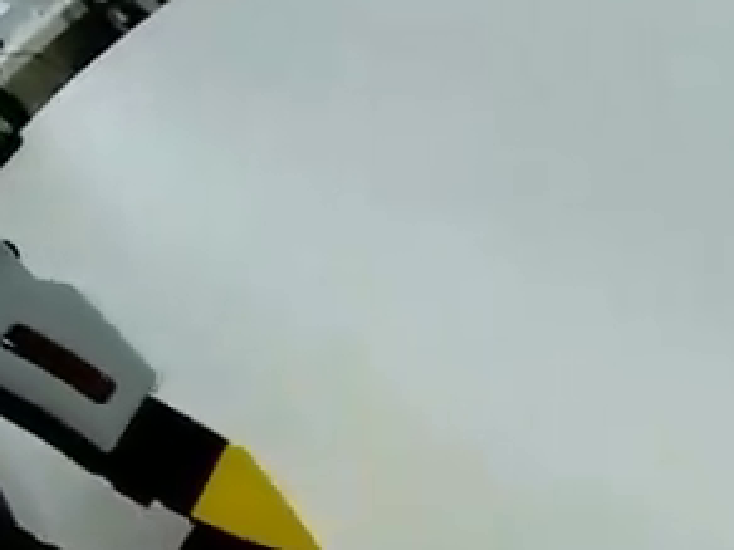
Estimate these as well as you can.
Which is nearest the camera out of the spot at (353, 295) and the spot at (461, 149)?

the spot at (353, 295)

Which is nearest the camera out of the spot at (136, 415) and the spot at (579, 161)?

the spot at (136, 415)

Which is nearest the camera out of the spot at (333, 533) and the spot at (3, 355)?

the spot at (3, 355)

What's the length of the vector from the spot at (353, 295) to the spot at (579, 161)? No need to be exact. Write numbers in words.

one hundred ten millimetres

